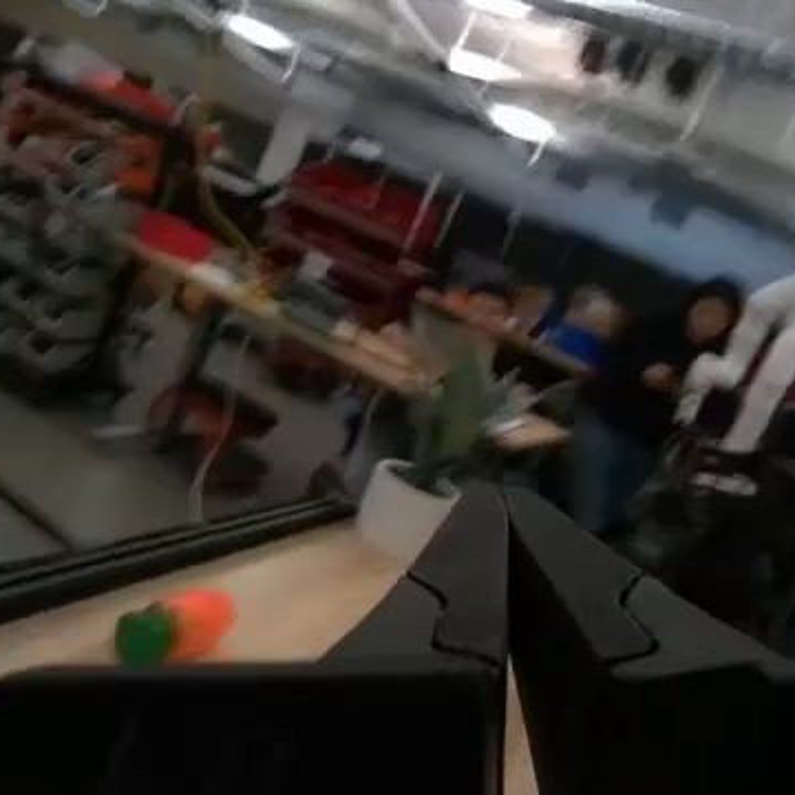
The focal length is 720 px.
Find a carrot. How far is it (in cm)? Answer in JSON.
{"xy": [175, 626], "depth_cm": 42.1}
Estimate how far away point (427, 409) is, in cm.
72.7
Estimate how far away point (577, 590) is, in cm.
7.2
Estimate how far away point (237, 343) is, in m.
3.65
